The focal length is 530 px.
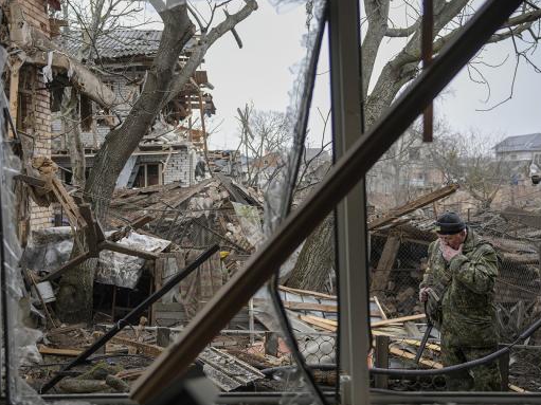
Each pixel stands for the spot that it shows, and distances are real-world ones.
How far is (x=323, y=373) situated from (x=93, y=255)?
2.49 meters

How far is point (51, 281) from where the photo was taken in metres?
6.33

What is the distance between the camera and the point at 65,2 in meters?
6.37

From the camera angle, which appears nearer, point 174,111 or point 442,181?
point 442,181

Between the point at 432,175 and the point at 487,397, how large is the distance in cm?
346

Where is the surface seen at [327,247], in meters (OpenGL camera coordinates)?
(0.57, -0.45, -5.35)

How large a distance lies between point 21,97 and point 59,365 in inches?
142

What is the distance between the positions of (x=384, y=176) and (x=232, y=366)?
192 cm

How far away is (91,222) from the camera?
3985mm

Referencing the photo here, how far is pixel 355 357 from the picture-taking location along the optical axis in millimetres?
1288

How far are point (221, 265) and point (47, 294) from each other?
2018mm

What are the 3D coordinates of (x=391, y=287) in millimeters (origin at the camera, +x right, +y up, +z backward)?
(1760, -1237, -7882)

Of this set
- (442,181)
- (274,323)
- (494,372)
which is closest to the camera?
(274,323)

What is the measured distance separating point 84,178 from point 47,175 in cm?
246

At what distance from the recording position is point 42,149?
6.81m

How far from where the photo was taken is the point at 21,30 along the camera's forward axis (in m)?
4.84

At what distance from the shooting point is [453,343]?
375 centimetres

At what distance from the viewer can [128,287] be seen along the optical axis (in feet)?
21.2

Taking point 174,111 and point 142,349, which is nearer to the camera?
point 142,349

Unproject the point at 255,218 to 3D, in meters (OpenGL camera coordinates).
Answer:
(-0.13, -0.14, -4.72)

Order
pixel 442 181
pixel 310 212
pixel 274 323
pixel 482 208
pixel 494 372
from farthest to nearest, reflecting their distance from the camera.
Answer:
pixel 482 208 → pixel 442 181 → pixel 494 372 → pixel 274 323 → pixel 310 212

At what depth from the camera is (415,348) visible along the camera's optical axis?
17.8 feet

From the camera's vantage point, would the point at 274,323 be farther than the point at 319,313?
No
